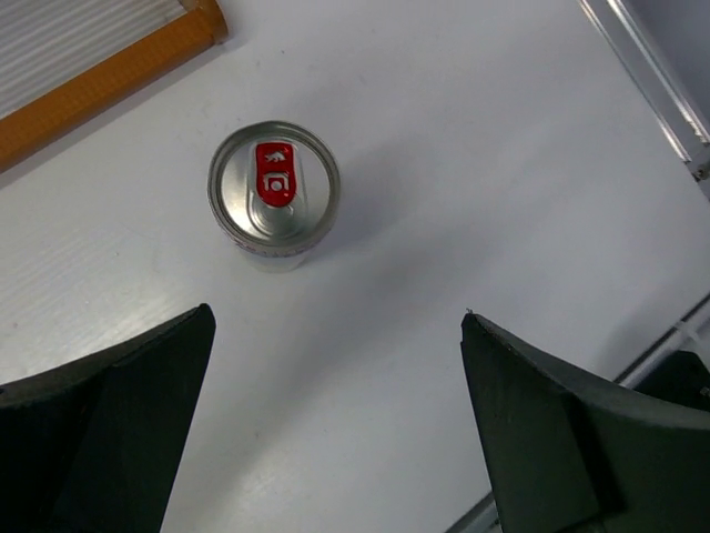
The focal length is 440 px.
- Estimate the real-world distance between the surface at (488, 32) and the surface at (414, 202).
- 15.0 cm
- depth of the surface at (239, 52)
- 29.8 cm
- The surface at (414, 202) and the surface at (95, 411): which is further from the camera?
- The surface at (414, 202)
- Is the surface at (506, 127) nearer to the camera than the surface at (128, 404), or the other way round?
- The surface at (128, 404)
